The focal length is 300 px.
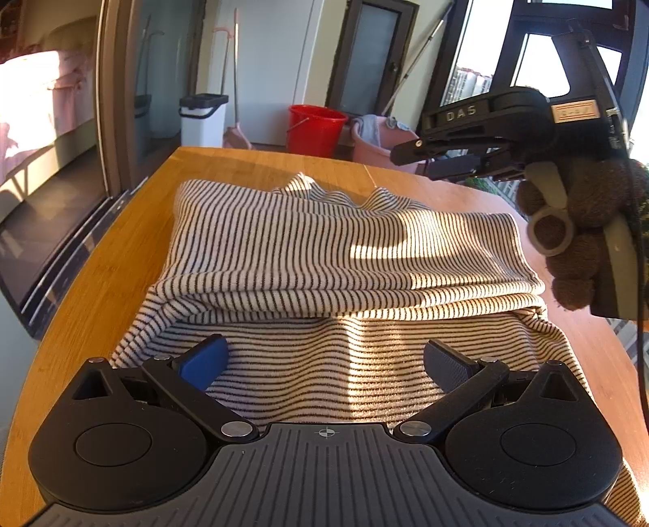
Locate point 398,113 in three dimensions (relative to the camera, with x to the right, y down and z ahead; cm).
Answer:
(48.6, -102.4, 176.4)

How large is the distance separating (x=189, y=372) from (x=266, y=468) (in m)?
0.06

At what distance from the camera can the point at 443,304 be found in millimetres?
181

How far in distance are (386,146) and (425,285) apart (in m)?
1.67

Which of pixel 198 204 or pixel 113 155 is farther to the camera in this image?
pixel 113 155

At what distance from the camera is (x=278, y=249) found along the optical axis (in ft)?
0.57

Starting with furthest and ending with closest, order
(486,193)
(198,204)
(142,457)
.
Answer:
(486,193) → (198,204) → (142,457)

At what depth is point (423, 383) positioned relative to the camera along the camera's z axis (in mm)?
137

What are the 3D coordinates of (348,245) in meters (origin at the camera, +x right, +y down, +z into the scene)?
(0.015, -0.015, 0.186)

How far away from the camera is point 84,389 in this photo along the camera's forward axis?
0.06 meters

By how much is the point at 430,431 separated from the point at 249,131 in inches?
78.53

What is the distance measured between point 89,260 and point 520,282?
32.9 centimetres

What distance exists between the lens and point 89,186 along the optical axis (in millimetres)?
1055

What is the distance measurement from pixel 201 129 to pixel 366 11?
4.034 ft

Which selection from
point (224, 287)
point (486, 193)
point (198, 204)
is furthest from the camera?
point (486, 193)

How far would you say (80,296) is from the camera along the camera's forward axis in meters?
0.15

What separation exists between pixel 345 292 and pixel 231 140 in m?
1.71

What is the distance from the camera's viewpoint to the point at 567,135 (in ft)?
0.39

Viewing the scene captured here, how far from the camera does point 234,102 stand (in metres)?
1.55

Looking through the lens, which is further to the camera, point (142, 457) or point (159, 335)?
point (159, 335)

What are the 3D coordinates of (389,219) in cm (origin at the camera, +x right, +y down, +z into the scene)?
(4.3, -3.3, 19.7)

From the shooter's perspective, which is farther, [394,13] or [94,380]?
[394,13]

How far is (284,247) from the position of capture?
175mm
